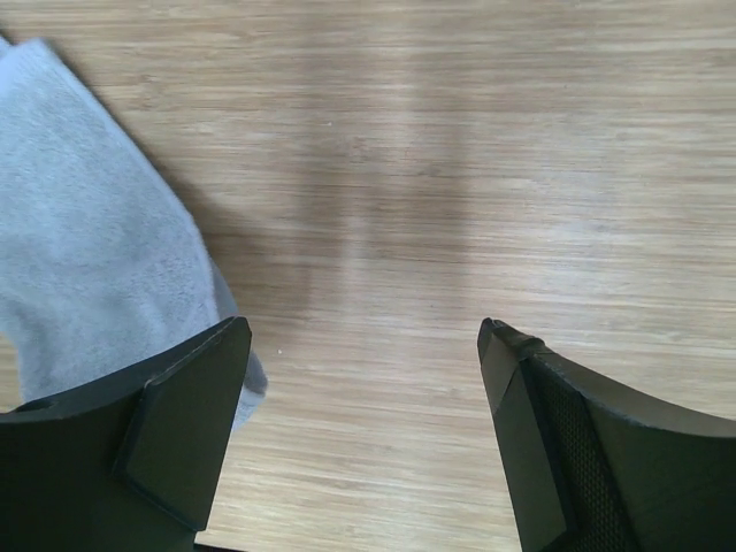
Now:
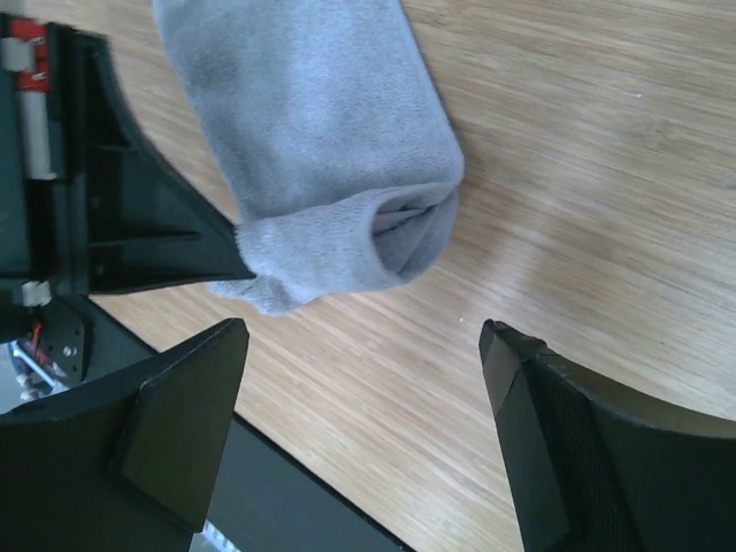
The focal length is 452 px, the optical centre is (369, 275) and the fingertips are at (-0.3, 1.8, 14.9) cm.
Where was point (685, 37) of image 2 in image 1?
[341, 72]
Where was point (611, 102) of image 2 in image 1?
[312, 135]
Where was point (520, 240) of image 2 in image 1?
[298, 267]
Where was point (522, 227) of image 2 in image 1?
[294, 255]
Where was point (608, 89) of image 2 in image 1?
[306, 125]
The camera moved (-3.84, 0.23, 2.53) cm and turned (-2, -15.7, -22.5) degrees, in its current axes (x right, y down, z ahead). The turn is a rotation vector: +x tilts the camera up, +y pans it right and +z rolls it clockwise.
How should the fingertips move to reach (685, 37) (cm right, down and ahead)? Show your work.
In image 1: (341, 72)
Lens distortion: small
Corrected for the turn = (341, 72) rotated by (2, 15.7, 22.5) degrees = (553, 73)
Shift in x = 553 - 685 = -132 px
Pixels from centre = 553 - 369 = 184 px
Depth = (focal length * move right - pixels from centre * move ahead) / shift = (452 * (-3.84) - 184 * 2.53) / (-132) = (-1735.68 - 465.52) / (-132) = -2201.2 / (-132) = 16.7 cm
Right of the camera: about 11.8 cm
Down from the camera: about -8.9 cm
Offset = (right, down, depth) - fingertips = (11.8, -8.9, 16.7) - (-0.3, 1.8, 14.9) = (12.1, -10.7, 1.8) cm
Is that point where the fingertips would close? no
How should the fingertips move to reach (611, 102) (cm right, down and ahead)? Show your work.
In image 1: (312, 135)
Lens distortion: small
Corrected for the turn = (312, 135) rotated by (2, 15.7, 22.5) degrees = (497, 128)
Shift in x = 497 - 611 = -114 px
Pixels from centre = 497 - 369 = 128 px
Depth = (focal length * move right - pixels from centre * move ahead) / shift = (452 * (-3.84) - 128 * 2.53) / (-114) = (-1735.68 - 323.84) / (-114) = -2059.52 / (-114) = 18.1 cm
Right of the camera = (x - centre x) * depth / focal length = (611 - 369) * 18.1 / 452 = 9.7 cm
Down from the camera = (y - centre y) * depth / focal length = (102 - 275) * 18.1 / 452 = -6.9 cm
Offset = (right, down, depth) - fingertips = (9.7, -6.9, 18.1) - (-0.3, 1.8, 14.9) = (10.0, -8.7, 3.2) cm
Is that point where the fingertips would close? no
